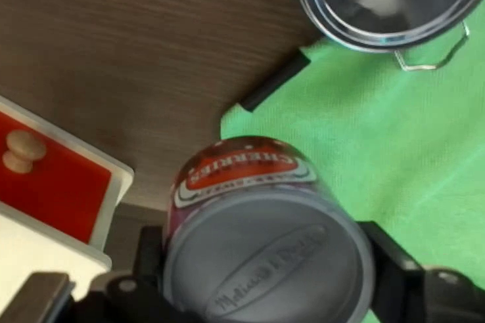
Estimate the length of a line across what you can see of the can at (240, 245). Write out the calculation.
Physical span: about 6.3 cm
Endpoints: (165, 238), (372, 258)
Span in pixels = sqrt((372 - 165)^2 + (258 - 238)^2) = 208 px
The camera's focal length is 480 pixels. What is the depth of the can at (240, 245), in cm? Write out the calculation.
Depth = focal length * physical span / span in pixels = 480 * 6.3 / 208 = 14.5 cm
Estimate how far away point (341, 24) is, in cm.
24.6
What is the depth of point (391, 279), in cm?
13.9
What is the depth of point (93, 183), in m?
0.323
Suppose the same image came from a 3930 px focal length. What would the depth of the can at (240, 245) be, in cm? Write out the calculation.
Depth = focal length * physical span / span in pixels = 3930 * 6.3 / 208 = 119.0 cm
